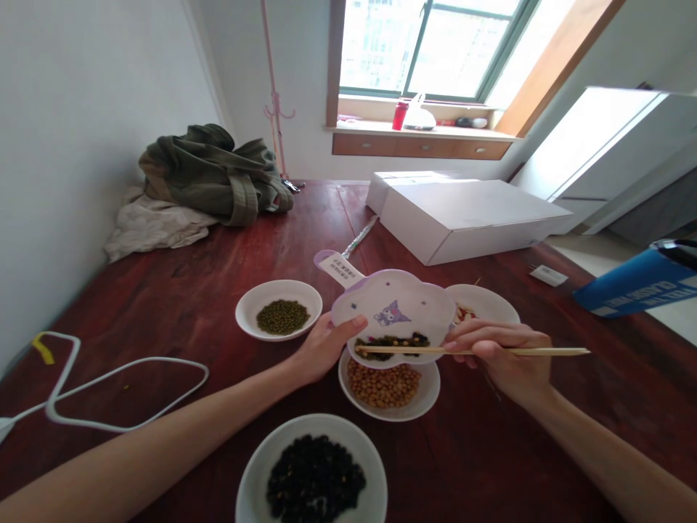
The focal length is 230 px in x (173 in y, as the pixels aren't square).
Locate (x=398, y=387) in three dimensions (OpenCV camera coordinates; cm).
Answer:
(6.2, 20.7, 29.1)

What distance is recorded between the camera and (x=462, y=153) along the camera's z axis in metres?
1.963

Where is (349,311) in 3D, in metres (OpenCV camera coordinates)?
(0.001, 0.084, 0.293)

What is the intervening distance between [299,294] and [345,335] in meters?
0.159

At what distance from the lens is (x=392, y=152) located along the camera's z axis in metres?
1.756

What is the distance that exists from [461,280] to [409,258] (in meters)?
0.120

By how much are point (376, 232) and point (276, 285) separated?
0.326m

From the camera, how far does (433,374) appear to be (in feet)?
0.925

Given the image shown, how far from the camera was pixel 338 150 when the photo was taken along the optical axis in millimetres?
1653

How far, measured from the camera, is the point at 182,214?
1.545 ft

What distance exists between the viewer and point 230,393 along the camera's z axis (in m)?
0.241

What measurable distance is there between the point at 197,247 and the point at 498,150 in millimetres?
2500

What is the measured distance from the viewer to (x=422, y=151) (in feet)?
6.094

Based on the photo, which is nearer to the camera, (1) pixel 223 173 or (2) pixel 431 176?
(1) pixel 223 173

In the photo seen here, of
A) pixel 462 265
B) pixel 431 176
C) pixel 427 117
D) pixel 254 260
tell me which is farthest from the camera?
pixel 427 117

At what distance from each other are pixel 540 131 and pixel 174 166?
7.926 ft

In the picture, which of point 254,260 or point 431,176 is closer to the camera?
point 254,260

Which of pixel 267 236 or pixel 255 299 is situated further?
pixel 267 236

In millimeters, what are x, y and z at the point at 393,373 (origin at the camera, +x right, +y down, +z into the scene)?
(59, 193, 306)

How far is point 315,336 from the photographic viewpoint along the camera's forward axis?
0.278m

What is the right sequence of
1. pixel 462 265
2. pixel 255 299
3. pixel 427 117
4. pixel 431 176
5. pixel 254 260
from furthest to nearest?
pixel 427 117, pixel 431 176, pixel 462 265, pixel 254 260, pixel 255 299

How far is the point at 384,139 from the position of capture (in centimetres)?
167.8

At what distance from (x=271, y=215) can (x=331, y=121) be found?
1.382 m
